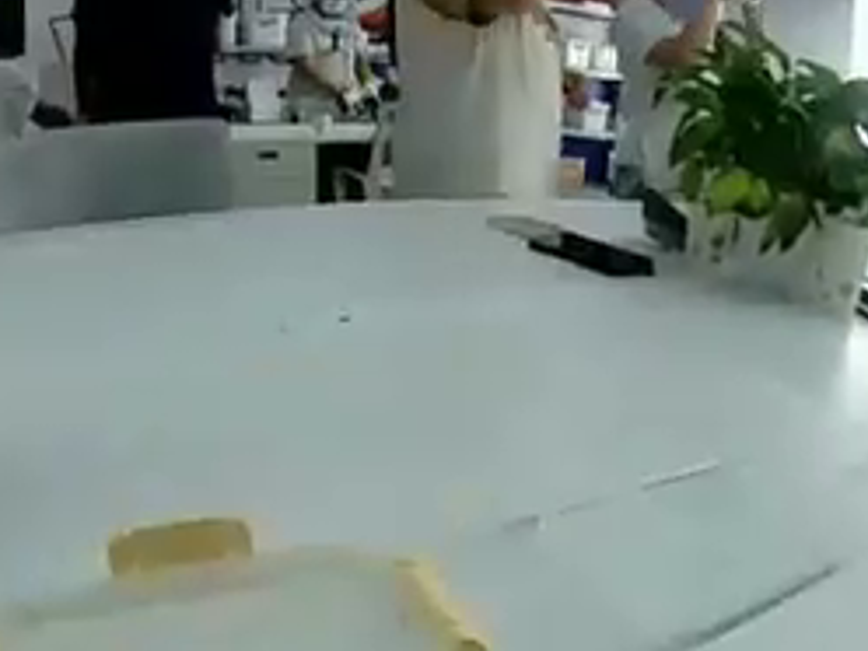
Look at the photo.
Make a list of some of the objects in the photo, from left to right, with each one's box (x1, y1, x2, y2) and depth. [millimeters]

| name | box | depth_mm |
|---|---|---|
| gray office chair | [332, 105, 396, 203] | 3129 |
| black smartphone | [528, 228, 654, 276] | 867 |

